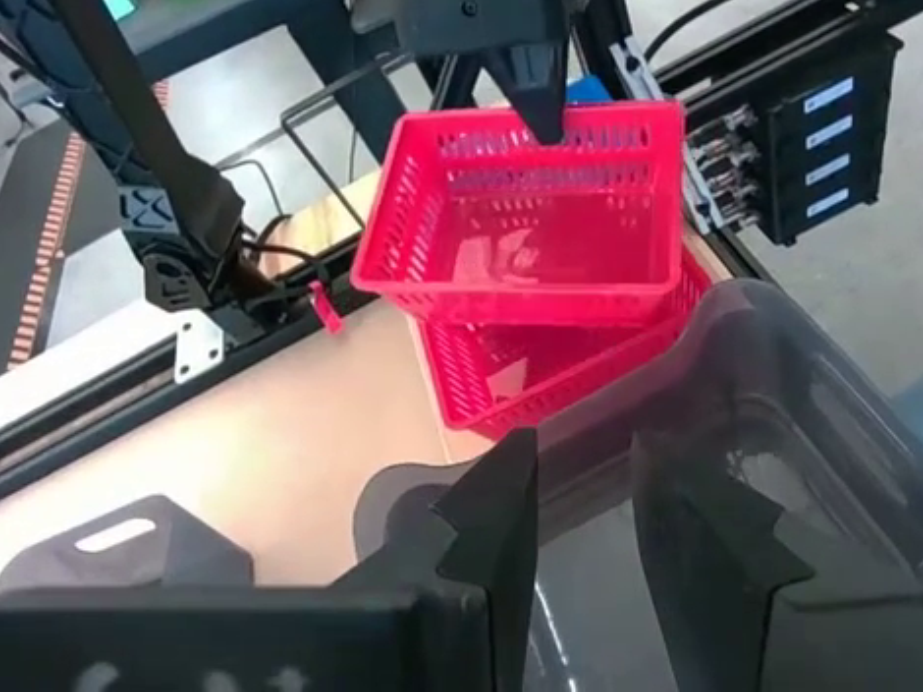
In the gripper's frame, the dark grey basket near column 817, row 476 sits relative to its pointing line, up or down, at 10.3 cm down.
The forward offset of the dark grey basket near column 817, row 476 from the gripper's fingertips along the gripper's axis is 16.0 cm.
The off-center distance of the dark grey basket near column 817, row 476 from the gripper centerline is 12.4 cm to the right.
